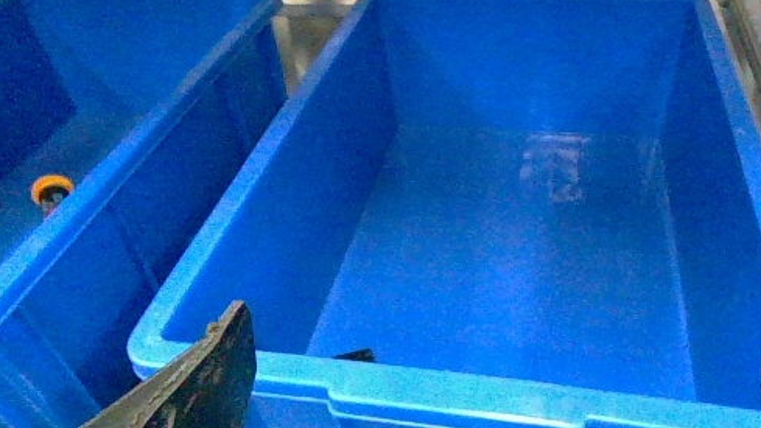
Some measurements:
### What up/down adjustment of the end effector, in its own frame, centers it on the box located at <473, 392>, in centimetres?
down 15.0

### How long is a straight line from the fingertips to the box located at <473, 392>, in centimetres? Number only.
19.9

